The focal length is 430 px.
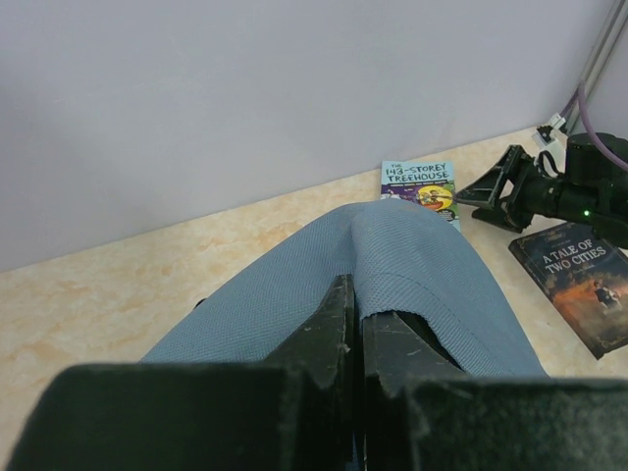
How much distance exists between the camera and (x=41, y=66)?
496 mm

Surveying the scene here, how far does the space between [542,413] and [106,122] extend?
0.62 m

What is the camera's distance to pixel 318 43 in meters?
0.59

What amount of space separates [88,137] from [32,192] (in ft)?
0.36

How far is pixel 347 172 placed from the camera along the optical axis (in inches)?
30.74

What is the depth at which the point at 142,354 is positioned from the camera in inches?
22.10

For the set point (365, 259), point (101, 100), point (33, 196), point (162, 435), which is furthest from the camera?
point (33, 196)

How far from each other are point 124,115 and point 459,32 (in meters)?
0.52

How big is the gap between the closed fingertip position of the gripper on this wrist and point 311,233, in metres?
0.06

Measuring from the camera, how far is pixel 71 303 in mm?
617

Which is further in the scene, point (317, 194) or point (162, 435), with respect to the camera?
point (317, 194)

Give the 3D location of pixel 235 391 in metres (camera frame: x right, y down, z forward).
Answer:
(-0.006, 0.012, 0.033)

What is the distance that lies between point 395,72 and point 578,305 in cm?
44.7

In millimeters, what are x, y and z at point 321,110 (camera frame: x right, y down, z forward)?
(13, -196, 669)

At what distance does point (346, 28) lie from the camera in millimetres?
591

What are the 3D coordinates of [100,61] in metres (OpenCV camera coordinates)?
(-0.244, -0.201, 0.513)

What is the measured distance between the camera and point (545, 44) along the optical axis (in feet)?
2.44

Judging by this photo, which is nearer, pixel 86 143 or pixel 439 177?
pixel 86 143

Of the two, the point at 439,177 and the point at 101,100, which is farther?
the point at 439,177

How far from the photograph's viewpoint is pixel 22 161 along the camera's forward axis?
0.56m

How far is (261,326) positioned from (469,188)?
1.844ft

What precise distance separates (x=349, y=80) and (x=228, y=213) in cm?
29.3

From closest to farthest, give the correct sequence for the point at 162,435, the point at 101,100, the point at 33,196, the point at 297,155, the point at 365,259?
the point at 162,435, the point at 365,259, the point at 101,100, the point at 33,196, the point at 297,155

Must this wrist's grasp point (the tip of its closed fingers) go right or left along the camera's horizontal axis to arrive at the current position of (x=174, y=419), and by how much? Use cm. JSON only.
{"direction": "left", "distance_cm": 2.6}

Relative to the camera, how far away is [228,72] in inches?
22.63

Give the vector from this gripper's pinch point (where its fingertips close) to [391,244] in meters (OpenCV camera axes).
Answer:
(0.013, -0.016, 0.005)

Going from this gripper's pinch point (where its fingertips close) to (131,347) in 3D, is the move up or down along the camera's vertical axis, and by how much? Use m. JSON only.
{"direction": "down", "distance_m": 0.125}
